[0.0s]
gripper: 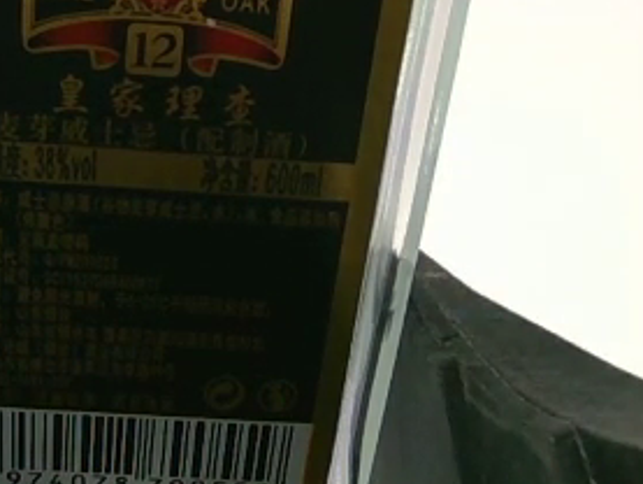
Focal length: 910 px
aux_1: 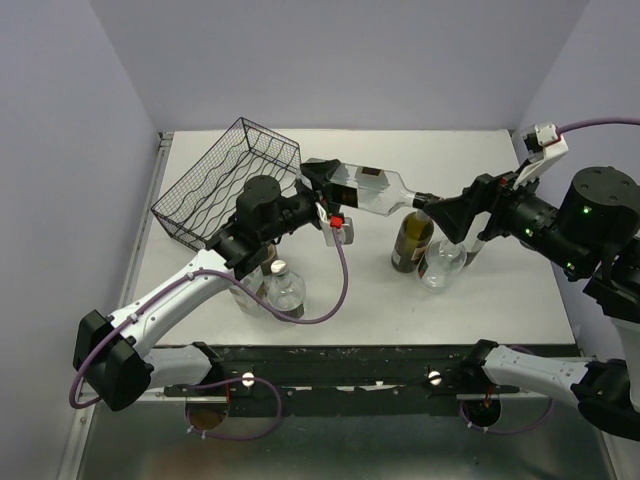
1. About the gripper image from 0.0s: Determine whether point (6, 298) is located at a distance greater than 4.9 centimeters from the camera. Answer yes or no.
yes
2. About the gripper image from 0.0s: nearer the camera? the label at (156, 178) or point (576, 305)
the label at (156, 178)
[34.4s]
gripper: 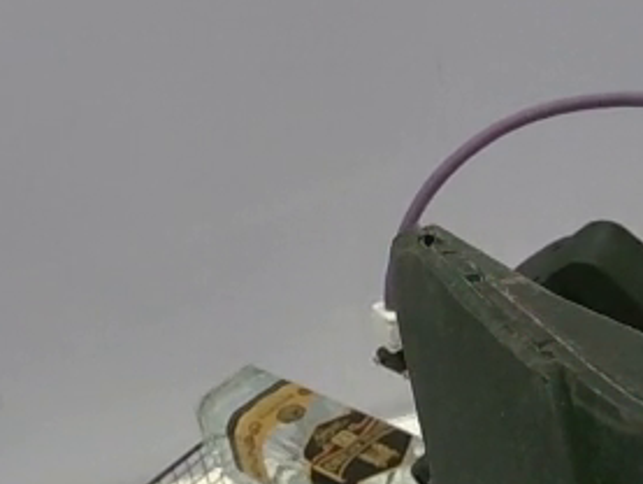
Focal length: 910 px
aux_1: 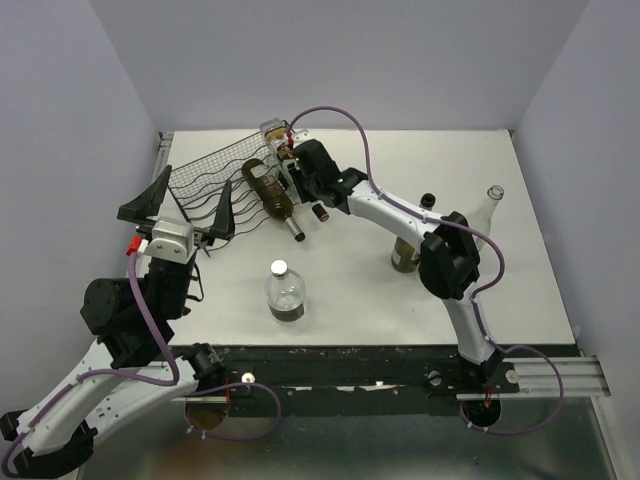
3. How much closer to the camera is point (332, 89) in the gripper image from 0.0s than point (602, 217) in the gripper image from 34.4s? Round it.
81 centimeters
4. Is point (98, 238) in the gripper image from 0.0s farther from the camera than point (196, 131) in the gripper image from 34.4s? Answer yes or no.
no
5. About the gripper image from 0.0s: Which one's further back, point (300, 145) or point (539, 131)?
point (539, 131)
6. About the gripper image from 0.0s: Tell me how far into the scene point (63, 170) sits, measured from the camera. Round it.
approximately 9 centimeters
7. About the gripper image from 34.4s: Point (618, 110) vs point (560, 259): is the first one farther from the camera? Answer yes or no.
yes
